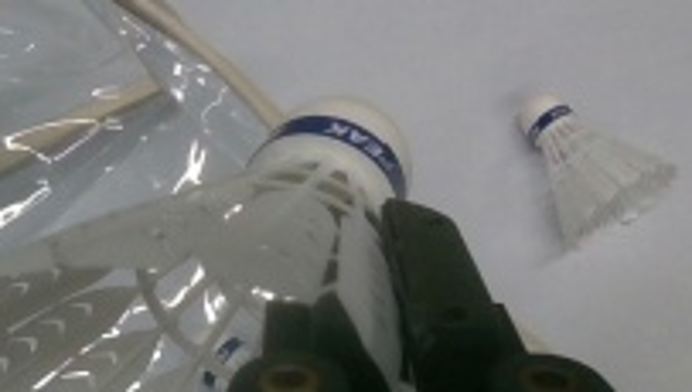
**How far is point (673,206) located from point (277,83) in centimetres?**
23

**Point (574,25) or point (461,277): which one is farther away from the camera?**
point (574,25)

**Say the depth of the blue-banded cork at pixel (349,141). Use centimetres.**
15

